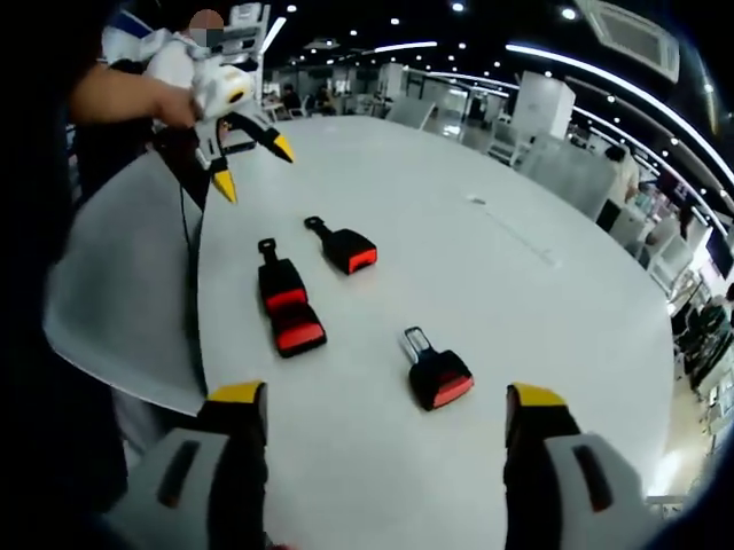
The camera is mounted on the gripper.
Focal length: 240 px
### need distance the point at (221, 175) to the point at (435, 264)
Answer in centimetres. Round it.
~33 centimetres

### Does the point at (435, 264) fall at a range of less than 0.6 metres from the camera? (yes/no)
Yes

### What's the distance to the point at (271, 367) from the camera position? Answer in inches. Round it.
I'd say 8 inches.

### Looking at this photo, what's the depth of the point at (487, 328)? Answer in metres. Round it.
The point at (487, 328) sits about 0.28 metres away.

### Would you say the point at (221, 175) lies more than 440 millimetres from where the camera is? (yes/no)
No

